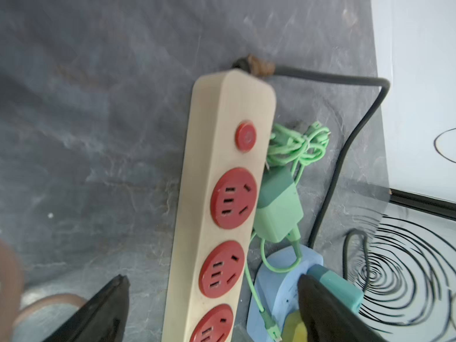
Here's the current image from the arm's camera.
Q1. Give the horizontal offset in the image from the fingertips to the power strip at (234, 99). (Unit: millimeters)
A1. Lining my fingers up with the power strip at (234, 99) takes a sideways move of 10 millimeters right.

Q2. By how much should the gripper move forward to bring its tips level with the power strip at (234, 99)? (Unit: millimeters)
A2. The fingertips would draw level with the power strip at (234, 99) after a forward move of 49 millimeters.

Q3. Along the gripper's own up/down axis, how far is the power strip at (234, 99) from the gripper's pointing line? (Unit: millimeters)
A3. According to the wrist camera, the power strip at (234, 99) sits relative to the claw's center line at 74 millimeters up.

